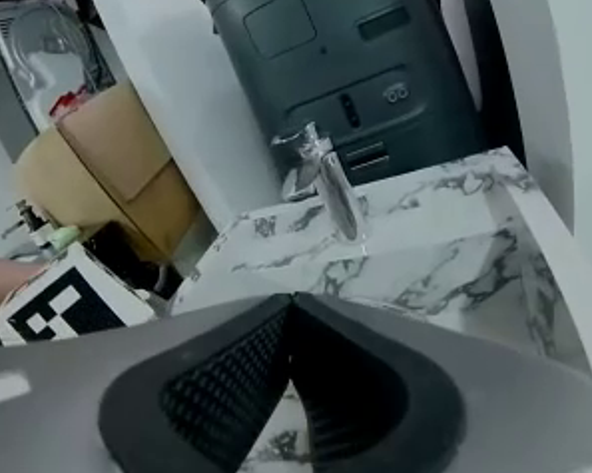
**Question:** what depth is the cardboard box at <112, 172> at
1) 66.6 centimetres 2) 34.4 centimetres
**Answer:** 1

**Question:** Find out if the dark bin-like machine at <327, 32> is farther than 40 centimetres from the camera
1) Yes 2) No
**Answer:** 1

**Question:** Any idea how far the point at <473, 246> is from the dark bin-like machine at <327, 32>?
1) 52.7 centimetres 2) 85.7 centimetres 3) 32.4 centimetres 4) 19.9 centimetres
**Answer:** 1

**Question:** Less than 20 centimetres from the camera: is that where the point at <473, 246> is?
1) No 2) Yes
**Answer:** 1

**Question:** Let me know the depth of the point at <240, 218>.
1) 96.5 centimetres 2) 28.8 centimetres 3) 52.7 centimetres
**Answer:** 3

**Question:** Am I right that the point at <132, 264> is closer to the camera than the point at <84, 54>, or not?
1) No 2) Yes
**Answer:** 2

